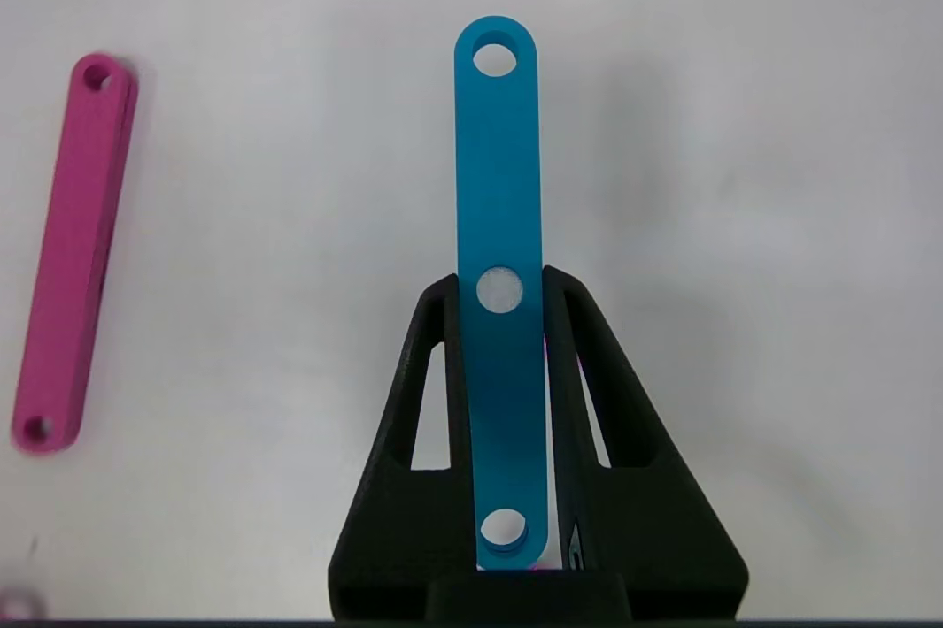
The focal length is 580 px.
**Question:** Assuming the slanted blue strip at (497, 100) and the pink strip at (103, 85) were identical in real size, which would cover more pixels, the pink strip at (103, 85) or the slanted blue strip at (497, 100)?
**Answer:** the slanted blue strip

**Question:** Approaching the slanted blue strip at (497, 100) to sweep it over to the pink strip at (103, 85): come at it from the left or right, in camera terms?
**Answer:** right

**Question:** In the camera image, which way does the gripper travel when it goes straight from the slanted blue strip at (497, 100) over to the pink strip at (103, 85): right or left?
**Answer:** left

